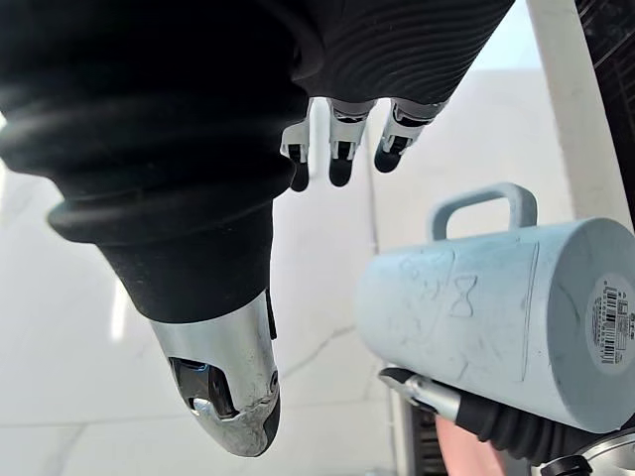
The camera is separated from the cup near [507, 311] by 9.7 centimetres.
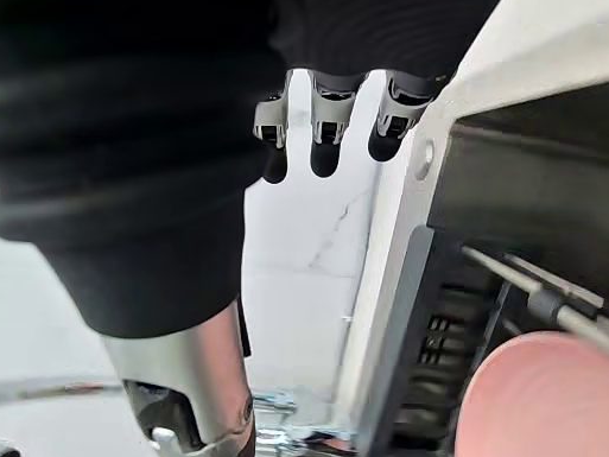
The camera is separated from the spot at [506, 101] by 18.8 centimetres.
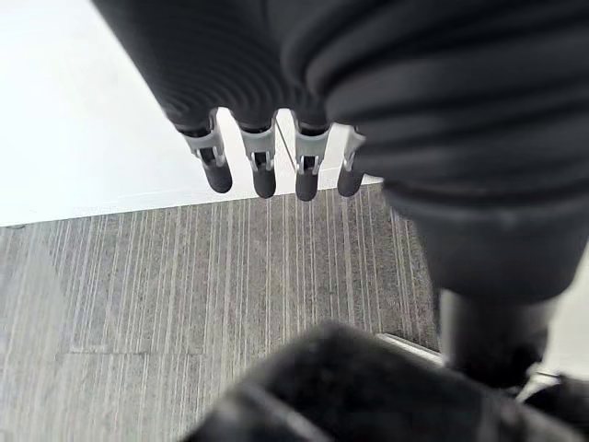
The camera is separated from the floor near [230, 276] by 70.3 centimetres.
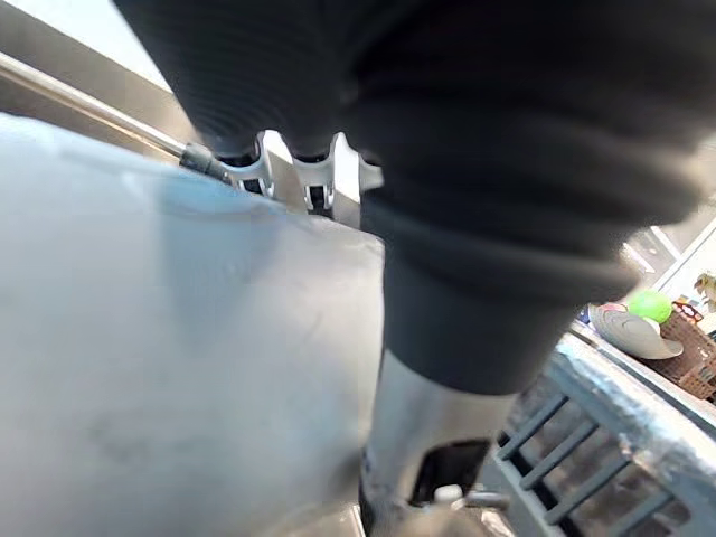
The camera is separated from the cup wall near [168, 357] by 8.8 centimetres.
